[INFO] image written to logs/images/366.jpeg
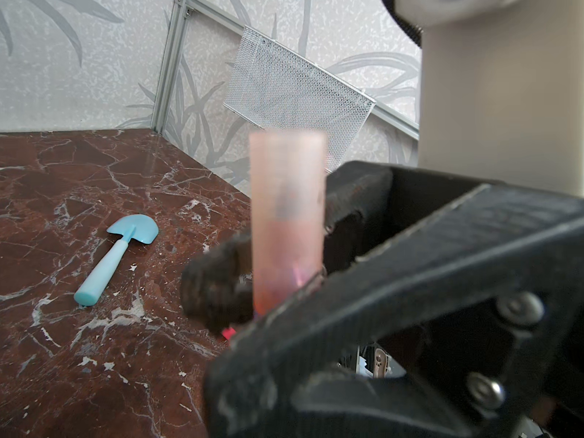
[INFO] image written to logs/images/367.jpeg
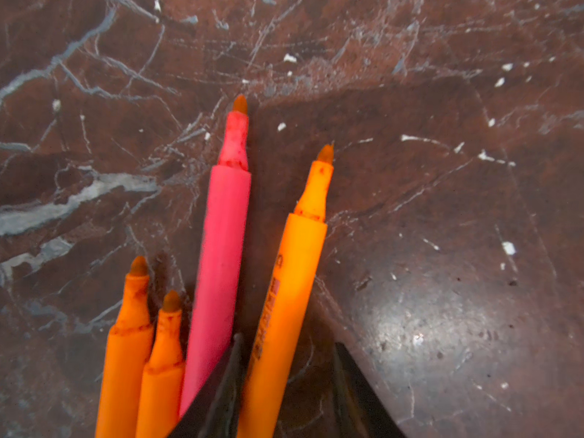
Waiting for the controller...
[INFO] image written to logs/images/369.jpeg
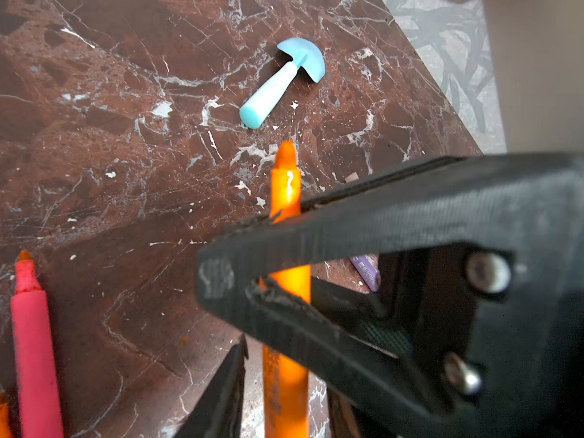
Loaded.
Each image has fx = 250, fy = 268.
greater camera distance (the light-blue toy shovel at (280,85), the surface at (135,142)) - The light-blue toy shovel at (280,85).
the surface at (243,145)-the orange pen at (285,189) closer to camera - The orange pen at (285,189).
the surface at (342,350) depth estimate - 6 cm.
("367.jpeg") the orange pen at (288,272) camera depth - 9 cm.
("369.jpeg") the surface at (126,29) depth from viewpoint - 24 cm.
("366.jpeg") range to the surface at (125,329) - 31 cm.
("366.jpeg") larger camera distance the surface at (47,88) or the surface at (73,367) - The surface at (47,88).
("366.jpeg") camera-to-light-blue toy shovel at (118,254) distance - 36 cm.
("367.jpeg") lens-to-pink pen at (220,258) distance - 9 cm.
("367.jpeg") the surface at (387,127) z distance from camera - 10 cm.
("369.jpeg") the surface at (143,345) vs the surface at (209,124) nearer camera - The surface at (143,345).
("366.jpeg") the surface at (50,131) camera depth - 53 cm.
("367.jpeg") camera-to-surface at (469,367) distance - 10 cm.
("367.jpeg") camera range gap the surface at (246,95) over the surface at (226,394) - 3 cm.
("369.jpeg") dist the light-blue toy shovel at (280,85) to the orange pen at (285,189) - 25 cm.
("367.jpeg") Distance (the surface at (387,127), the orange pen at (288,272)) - 7 cm.
